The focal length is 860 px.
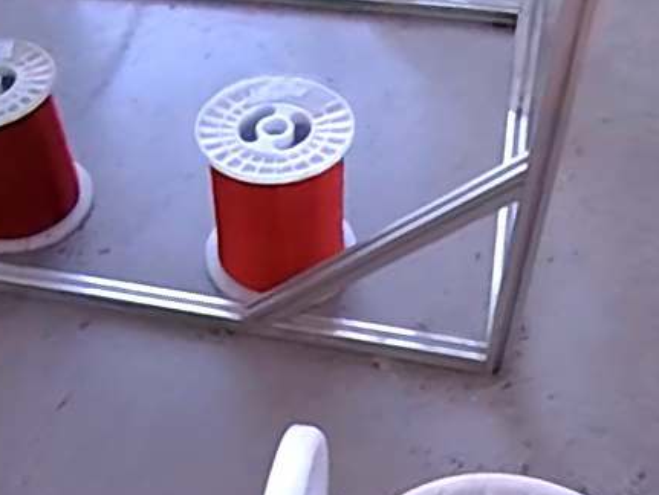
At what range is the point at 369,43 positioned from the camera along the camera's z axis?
163.8 centimetres

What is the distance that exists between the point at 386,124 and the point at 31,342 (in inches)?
26.18

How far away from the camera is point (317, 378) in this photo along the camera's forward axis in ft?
3.551

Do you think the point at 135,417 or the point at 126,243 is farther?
the point at 126,243

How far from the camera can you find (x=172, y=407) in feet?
3.420

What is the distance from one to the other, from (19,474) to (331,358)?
402mm

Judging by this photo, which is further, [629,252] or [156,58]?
[156,58]

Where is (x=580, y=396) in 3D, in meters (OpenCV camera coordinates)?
(0.301, 0.179, 1.069)

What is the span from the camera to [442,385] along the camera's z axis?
1.090m

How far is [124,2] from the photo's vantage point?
1717mm

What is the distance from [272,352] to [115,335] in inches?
8.39

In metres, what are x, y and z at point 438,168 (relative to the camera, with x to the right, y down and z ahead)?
(0.169, -0.123, 1.362)

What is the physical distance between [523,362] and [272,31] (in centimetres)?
84.5

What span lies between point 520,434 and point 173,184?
0.666 m

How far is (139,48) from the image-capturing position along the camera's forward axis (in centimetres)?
160.1

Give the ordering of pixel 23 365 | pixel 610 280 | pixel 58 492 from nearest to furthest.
pixel 58 492, pixel 23 365, pixel 610 280

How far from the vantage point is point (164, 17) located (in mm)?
1663

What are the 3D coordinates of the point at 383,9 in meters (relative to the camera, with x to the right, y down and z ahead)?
(0.104, -0.461, 1.673)

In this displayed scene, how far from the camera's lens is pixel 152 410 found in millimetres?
1041

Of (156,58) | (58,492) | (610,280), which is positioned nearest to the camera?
(58,492)

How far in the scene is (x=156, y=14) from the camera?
1677mm

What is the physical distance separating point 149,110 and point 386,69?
436 millimetres

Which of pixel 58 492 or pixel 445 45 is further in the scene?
pixel 445 45
